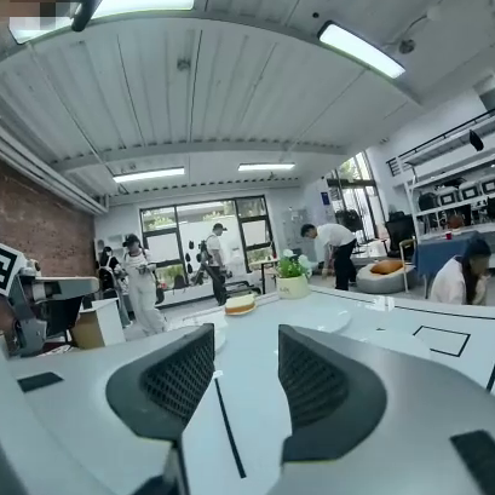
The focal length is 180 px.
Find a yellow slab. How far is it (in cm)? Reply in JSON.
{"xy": [241, 303], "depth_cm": 59.7}
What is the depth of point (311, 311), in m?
0.482
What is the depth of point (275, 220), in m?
4.737
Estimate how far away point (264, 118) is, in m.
2.448
